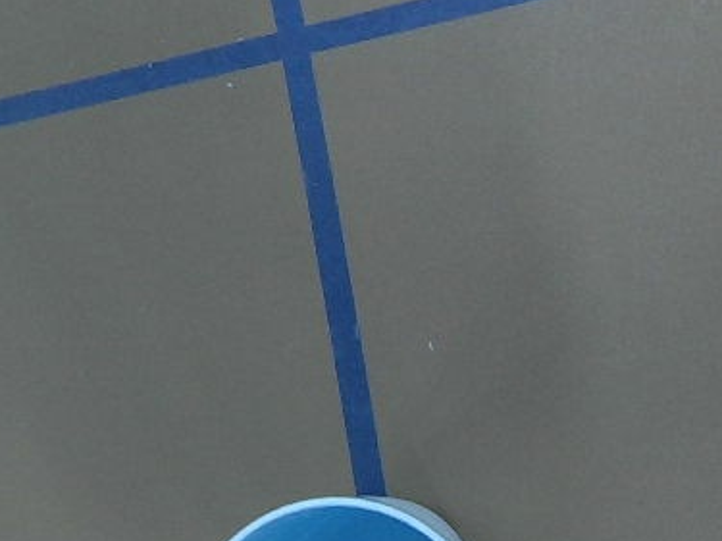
From the viewpoint of this photo, pixel (x=343, y=22) is 30.8 cm away.
From the viewpoint of this photo, pixel (x=567, y=153) is 29.0 cm away.
The distance separating pixel (x=567, y=153) and pixel (x=343, y=22) is roughly 8.9 cm.
